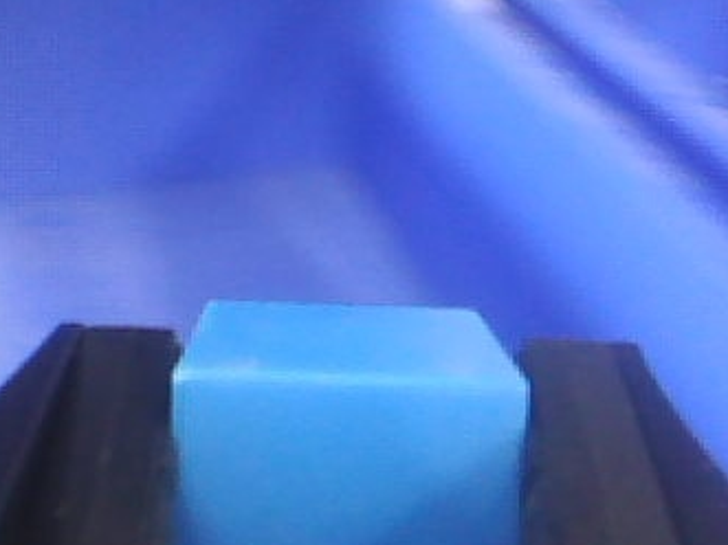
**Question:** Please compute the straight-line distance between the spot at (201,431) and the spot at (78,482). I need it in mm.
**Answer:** 15 mm

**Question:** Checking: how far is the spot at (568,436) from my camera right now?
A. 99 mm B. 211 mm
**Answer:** A

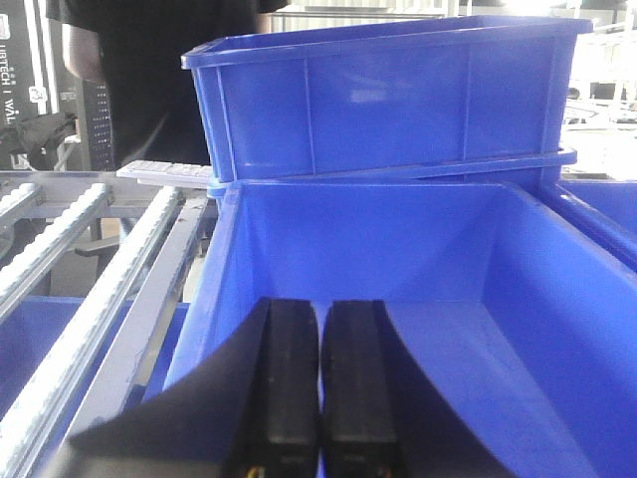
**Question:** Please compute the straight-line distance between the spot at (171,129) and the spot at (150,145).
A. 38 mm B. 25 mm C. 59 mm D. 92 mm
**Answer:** C

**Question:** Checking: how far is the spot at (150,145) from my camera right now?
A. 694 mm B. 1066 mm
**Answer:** B

